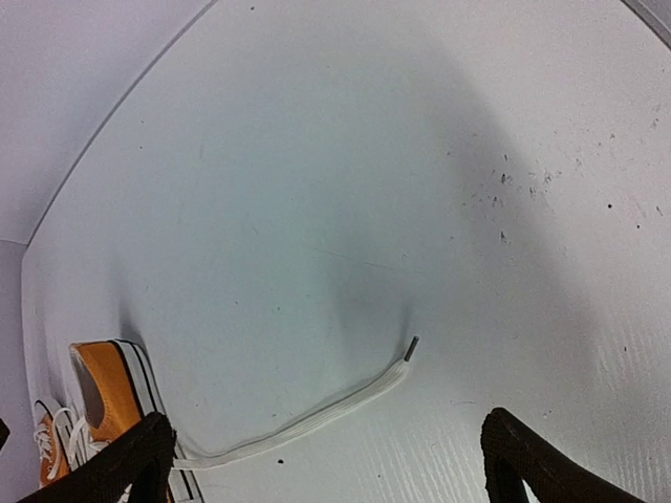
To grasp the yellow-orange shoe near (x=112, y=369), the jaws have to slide left.
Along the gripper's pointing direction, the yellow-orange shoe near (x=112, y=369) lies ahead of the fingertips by 148 millimetres.
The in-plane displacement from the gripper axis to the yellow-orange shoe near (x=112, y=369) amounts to 205 millimetres left and 140 millimetres down.
